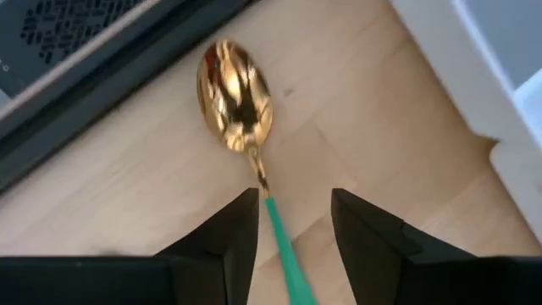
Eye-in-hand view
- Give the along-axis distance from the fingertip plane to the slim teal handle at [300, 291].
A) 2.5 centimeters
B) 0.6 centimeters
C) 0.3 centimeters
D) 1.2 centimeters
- A
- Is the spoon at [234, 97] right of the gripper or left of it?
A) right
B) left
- B
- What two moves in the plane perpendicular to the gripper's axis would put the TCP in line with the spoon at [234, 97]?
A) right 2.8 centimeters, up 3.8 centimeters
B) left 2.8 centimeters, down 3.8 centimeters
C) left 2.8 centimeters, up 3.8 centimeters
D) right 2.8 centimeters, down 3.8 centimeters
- C
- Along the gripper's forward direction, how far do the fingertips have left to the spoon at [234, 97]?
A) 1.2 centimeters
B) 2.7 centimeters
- B
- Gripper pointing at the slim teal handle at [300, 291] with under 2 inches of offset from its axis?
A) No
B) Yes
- A
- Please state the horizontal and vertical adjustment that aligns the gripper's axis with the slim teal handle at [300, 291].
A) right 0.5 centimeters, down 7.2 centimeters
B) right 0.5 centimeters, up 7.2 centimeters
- A
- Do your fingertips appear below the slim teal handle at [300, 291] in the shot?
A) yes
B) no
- B
